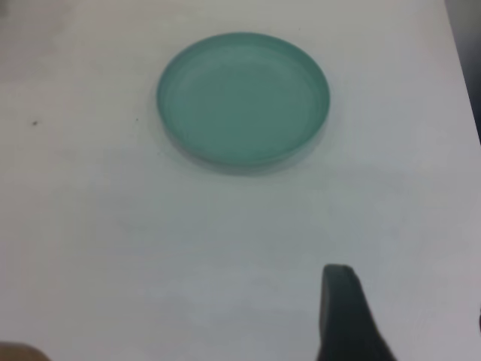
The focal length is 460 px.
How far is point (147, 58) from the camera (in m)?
0.589
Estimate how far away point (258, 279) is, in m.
0.441
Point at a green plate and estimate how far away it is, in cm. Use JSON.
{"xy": [243, 97], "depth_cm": 55.1}
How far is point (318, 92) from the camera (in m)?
0.546
